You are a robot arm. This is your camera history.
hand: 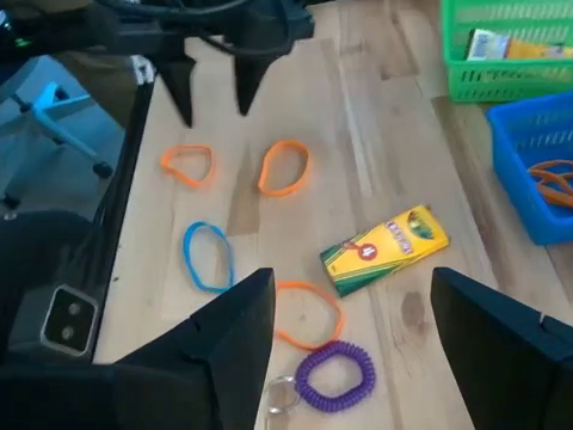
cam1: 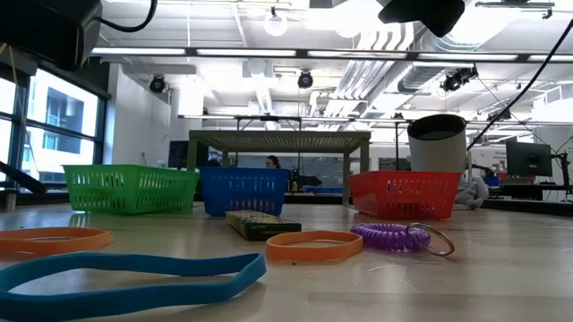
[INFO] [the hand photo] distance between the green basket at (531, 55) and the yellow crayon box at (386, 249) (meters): 0.245
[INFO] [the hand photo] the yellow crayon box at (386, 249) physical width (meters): 0.039
